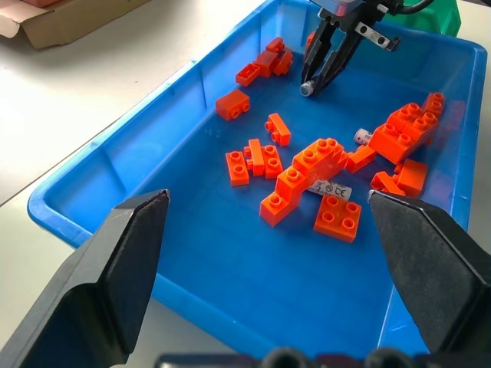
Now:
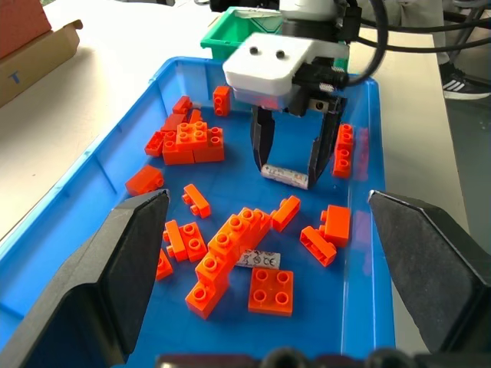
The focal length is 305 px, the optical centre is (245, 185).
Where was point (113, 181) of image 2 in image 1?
[206, 97]
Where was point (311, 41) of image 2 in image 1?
out of view
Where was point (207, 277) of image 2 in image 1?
[287, 185]
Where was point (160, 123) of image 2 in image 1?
[254, 57]
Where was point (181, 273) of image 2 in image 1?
[254, 186]
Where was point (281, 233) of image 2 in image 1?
[353, 175]
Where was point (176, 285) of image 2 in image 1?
[250, 194]
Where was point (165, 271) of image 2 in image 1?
[243, 179]
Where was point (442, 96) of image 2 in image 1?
out of view
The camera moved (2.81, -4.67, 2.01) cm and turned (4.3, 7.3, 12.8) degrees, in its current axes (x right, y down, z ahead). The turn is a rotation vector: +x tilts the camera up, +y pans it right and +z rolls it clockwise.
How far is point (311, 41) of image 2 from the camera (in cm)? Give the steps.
In image 1: out of view, so can't triangulate
Estimated depth ≈ 18.8 cm
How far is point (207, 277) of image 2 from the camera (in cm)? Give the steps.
In image 1: (287, 185)
Lens distortion: small
Without the rotation = (287, 185) rotated by (-4.3, -7.3, -12.8) degrees = (250, 203)
Parallax in y = 203 - 277 = -74 px
Pixels from centre = 203 - 185 = 18 px
Depth = (focal length · move down - pixels from centre · move ahead) / parallax = (305 · (-4.67) - 18 · 2.01) / (-74) = (-1424.35 - 36.18) / (-74) = -1460.53 / (-74) = 19.7 cm
